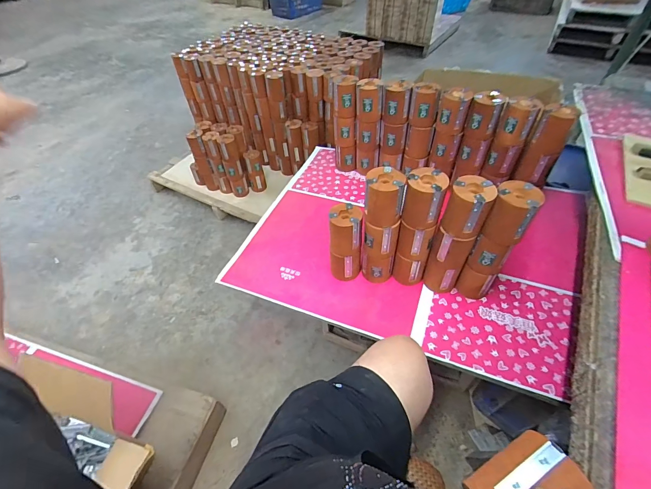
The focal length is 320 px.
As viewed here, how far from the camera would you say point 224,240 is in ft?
5.057

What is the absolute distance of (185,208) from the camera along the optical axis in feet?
5.552

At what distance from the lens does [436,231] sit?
27.35 inches

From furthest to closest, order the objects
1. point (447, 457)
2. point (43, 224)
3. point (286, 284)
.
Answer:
point (43, 224) → point (447, 457) → point (286, 284)

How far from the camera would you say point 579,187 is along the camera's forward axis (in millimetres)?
1181

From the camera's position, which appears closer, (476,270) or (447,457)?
(476,270)

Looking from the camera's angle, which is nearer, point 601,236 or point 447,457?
point 601,236

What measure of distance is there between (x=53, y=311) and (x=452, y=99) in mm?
1652

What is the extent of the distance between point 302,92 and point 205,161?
556mm

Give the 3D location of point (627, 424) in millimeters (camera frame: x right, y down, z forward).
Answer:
(376, 223, 400)

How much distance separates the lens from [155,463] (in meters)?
0.897

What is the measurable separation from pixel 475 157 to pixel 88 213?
73.56 inches

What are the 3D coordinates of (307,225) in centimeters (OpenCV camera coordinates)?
(-5.5, -5.8, 98.2)

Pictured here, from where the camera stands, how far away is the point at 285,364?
3.691ft

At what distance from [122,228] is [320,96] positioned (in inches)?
46.11

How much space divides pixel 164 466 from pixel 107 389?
34.3 centimetres

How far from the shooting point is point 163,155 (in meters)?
2.017

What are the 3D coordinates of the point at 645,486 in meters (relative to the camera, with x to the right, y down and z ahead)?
(0.363, 0.274, 0.365)

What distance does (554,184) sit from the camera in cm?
133.8

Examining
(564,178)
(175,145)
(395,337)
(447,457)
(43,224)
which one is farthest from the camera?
(175,145)

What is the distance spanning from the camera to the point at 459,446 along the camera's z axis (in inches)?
38.34

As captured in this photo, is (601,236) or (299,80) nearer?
(601,236)

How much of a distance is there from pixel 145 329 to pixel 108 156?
1.377m
